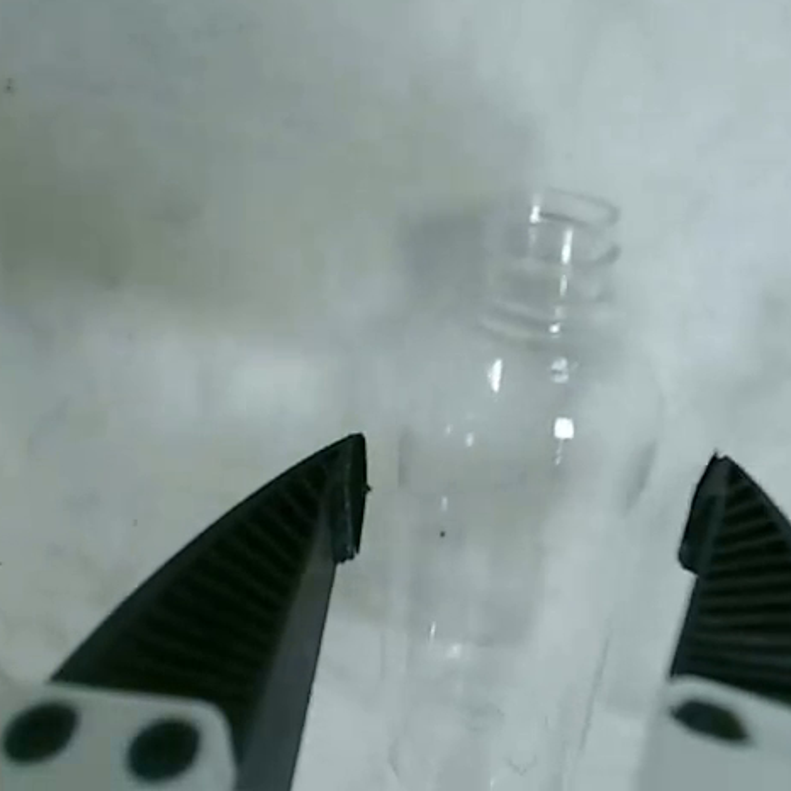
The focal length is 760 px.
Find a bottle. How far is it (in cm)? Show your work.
Location: (535, 401)
Edge pixels: (400, 488), (636, 497)
Apparent size = √((636 − 400)² + (497 − 488)²) = 236 px
Actual size ≈ 4.6 cm
Depth = focal length × actual size ÷ apparent size = 760 × 4.6 ÷ 236 = 14.8 cm
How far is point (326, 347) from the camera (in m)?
0.137
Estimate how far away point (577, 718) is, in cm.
17.8
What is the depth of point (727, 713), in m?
0.077
